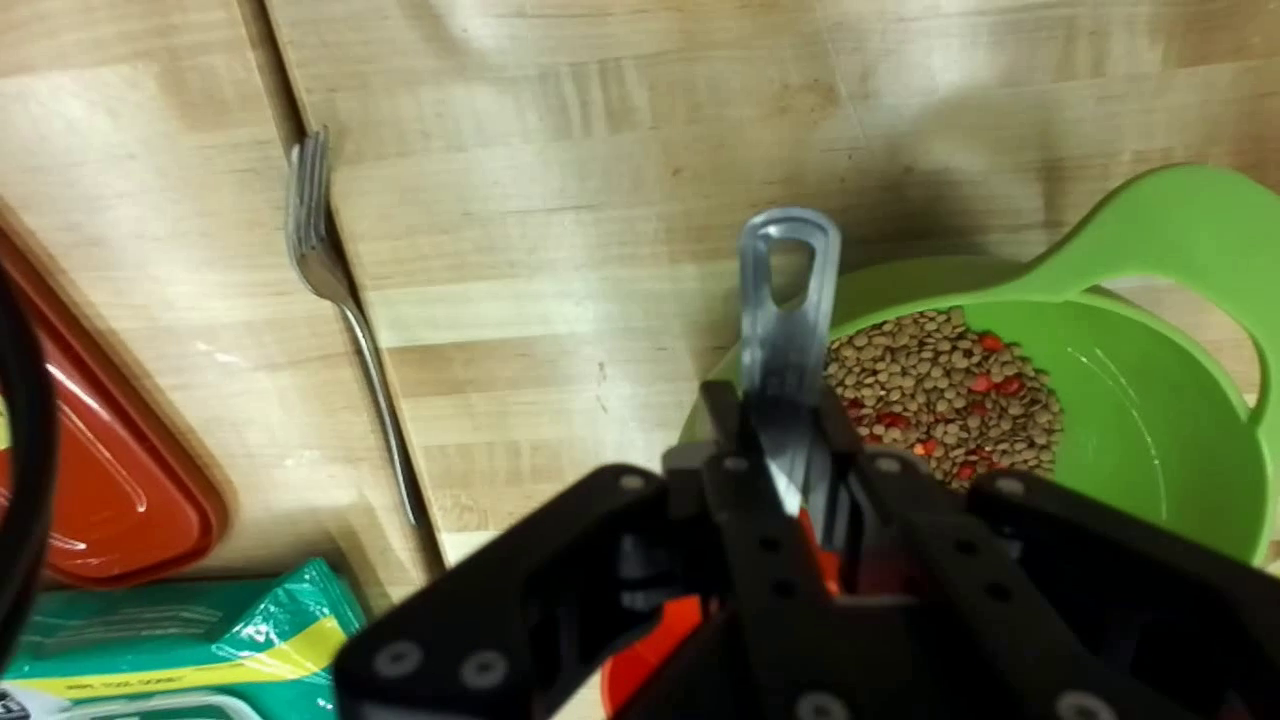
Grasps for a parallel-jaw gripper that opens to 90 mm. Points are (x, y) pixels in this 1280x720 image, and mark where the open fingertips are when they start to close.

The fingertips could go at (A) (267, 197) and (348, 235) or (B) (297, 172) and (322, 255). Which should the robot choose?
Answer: A

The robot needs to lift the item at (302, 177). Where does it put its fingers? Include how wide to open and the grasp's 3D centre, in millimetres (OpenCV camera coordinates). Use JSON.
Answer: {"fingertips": [[272, 218], [349, 225]], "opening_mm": 30, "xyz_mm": [-129, -54, 288]}

